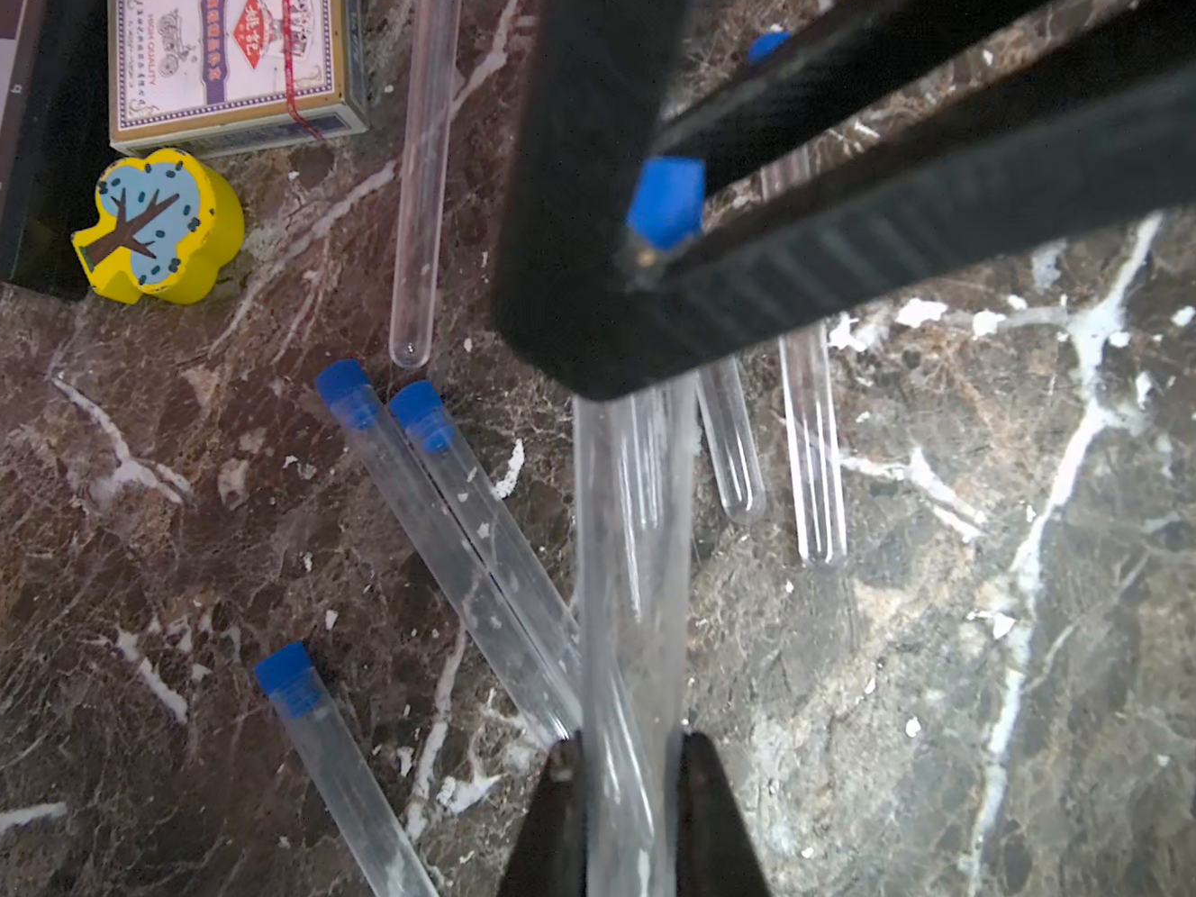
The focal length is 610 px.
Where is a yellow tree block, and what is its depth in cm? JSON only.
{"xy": [162, 242], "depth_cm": 21.3}
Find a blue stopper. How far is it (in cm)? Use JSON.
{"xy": [414, 407], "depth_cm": 20.0}
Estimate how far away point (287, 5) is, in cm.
21.0
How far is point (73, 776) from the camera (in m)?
0.216
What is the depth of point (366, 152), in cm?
22.3
